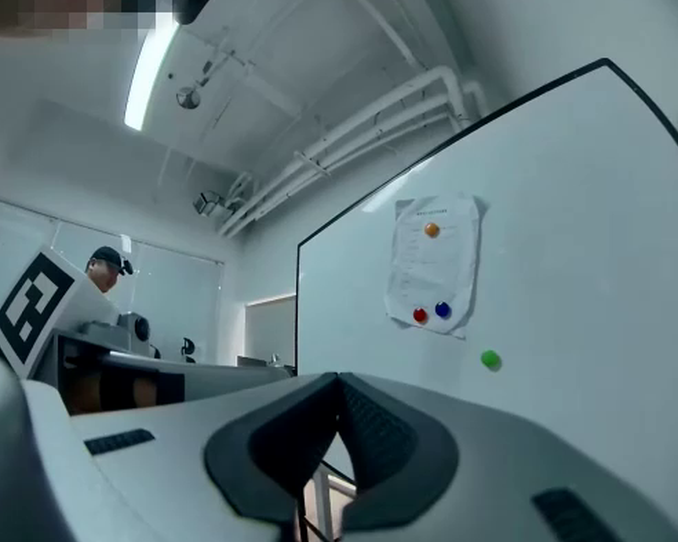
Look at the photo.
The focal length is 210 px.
depth gap point (x=182, y=231) vs the green magnet located at (x=492, y=359) (m) ... 2.3
farther of point (x=298, y=82) and point (x=262, y=265) ... point (x=262, y=265)
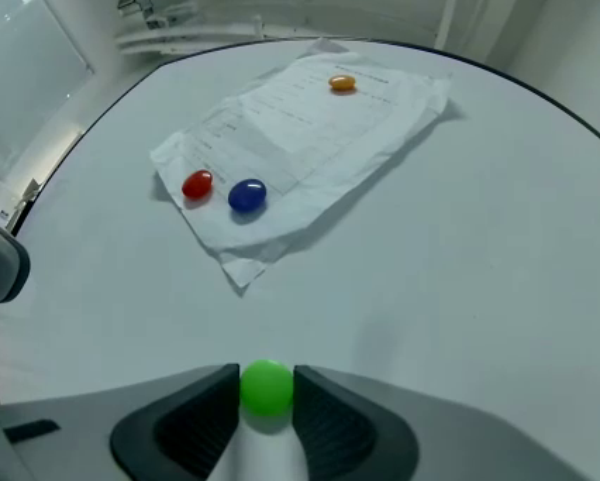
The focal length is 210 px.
farther of the whiteboard located at (x=457, y=263) and point (x=230, y=425) ... whiteboard located at (x=457, y=263)
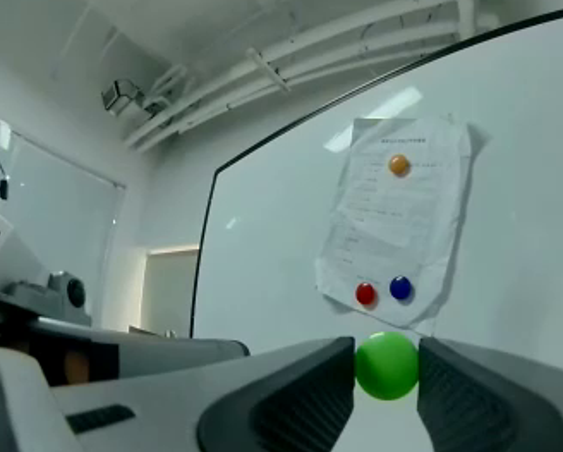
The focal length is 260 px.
farther of the green magnet located at (x=387, y=365) and point (x=363, y=55) ... point (x=363, y=55)
